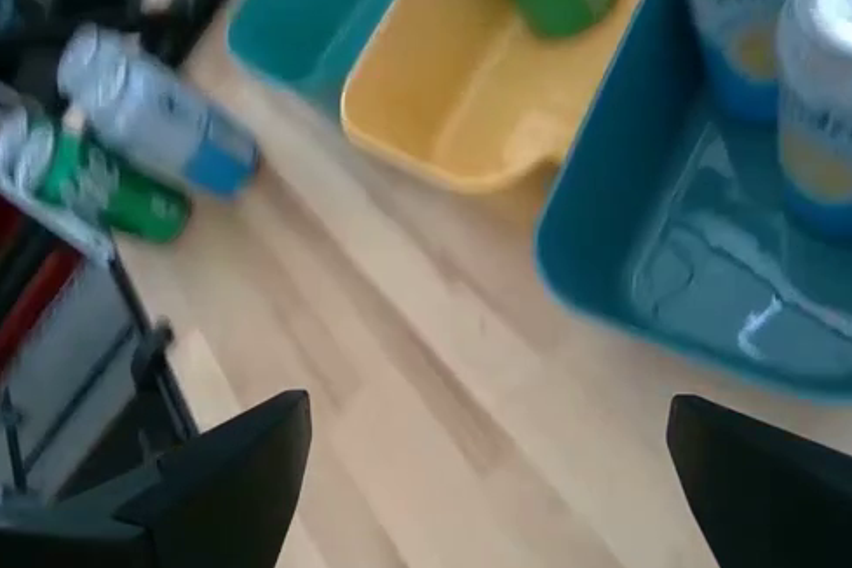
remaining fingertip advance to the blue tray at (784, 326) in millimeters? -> Looks like 133 mm.
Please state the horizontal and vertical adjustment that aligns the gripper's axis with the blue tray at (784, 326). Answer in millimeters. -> It's 142 mm to the right and 36 mm down.
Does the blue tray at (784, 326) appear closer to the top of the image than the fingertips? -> Yes.
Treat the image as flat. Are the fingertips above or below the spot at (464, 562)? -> The fingertips appear above the spot at (464, 562) in the image.
